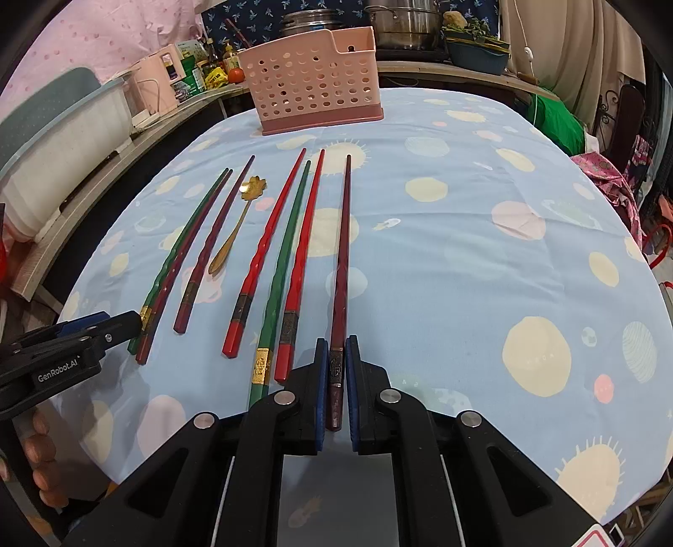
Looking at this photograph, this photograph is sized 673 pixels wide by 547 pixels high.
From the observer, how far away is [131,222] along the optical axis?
0.27 m

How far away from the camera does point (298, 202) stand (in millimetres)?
208

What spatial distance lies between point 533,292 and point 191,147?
1.862 feet

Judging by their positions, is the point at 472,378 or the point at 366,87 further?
the point at 366,87

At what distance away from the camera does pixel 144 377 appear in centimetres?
13.3

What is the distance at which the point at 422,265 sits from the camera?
152mm

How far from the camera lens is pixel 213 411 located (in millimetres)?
117

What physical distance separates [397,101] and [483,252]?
0.37m

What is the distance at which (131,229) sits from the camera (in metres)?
0.26

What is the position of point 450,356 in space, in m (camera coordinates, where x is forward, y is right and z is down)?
(0.117, 0.055, 0.036)

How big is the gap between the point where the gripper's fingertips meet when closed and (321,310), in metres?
0.03

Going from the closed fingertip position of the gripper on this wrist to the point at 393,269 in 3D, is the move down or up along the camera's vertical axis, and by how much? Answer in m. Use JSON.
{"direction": "up", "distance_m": 0.045}

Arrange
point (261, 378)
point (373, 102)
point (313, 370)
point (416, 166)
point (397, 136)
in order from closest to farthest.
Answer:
point (313, 370), point (261, 378), point (416, 166), point (397, 136), point (373, 102)

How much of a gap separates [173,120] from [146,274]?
0.45 meters

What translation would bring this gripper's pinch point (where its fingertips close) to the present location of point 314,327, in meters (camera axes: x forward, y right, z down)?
(0.010, -0.014, -0.012)

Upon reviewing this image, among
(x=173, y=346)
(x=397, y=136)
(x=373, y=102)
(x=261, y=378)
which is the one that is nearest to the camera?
(x=261, y=378)

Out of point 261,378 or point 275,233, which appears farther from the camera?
point 275,233

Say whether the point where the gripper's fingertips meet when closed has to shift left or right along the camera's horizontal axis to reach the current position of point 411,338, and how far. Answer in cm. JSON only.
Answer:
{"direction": "right", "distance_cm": 3.6}

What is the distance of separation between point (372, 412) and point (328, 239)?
129mm

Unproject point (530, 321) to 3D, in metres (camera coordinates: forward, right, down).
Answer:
(0.117, 0.108, 0.022)

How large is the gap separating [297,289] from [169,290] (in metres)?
0.11

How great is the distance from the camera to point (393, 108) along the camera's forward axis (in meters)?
0.34

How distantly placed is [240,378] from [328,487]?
0.239 feet

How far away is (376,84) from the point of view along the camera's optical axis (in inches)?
10.73

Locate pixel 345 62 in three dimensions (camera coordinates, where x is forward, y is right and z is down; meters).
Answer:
(0.244, 0.009, -0.282)

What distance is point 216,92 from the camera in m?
0.54

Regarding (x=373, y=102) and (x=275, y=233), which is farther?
(x=373, y=102)
